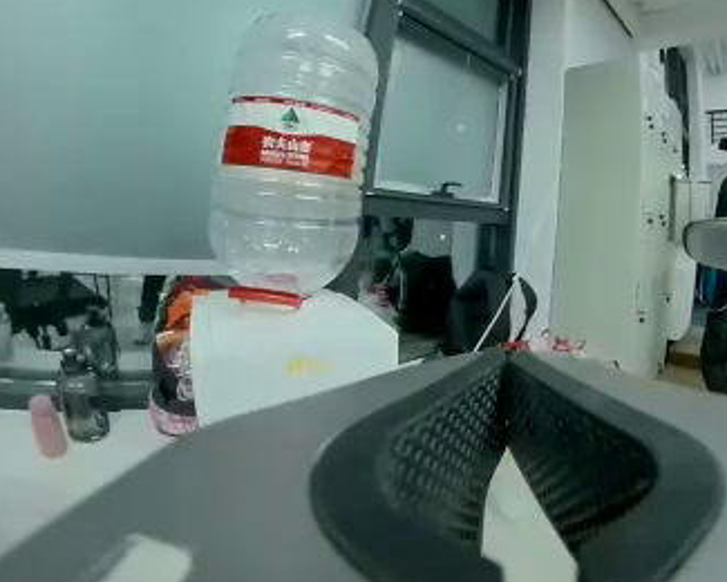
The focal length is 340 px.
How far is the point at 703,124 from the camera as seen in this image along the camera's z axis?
10.639ft

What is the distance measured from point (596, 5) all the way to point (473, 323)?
2.055 metres

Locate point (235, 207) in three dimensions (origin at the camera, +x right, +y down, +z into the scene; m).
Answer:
(-0.184, -0.109, 0.493)

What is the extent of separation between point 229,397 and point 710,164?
22.450 feet

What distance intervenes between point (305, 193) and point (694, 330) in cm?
265.1

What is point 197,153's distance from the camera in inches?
39.29

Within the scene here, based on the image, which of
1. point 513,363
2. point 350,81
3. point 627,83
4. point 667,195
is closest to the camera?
point 513,363

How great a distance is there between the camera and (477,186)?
1.515 m

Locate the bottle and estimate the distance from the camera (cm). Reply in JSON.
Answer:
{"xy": [298, 164], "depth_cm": 46.3}

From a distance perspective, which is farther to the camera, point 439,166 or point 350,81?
point 439,166

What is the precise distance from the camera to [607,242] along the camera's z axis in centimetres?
115.5

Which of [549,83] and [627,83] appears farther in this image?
[549,83]

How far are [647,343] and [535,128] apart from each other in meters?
1.215

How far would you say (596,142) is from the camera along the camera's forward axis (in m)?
1.119

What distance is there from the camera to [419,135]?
1302mm

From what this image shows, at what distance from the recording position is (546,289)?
1.422 meters

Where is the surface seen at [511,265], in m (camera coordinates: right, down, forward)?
(0.720, -0.107, 1.592)

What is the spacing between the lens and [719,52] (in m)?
2.598
